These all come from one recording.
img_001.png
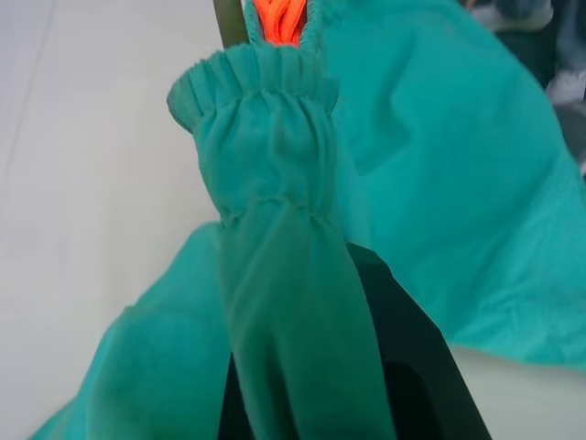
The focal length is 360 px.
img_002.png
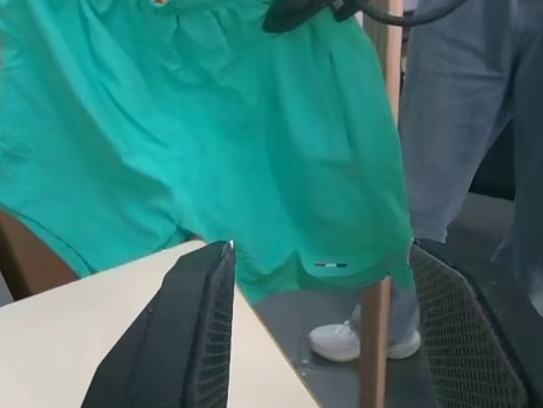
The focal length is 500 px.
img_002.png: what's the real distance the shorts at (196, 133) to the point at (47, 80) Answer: Around 5.5 inches.
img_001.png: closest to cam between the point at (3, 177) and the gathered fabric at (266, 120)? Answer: The gathered fabric at (266, 120).
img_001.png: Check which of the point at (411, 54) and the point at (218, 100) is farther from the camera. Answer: The point at (411, 54).
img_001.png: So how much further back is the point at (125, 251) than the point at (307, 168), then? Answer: Around 6.7 inches.
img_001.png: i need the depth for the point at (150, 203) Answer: Around 10.0 inches.
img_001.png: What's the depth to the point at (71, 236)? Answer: Around 10.0 inches.
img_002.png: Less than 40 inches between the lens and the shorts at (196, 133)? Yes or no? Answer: Yes.
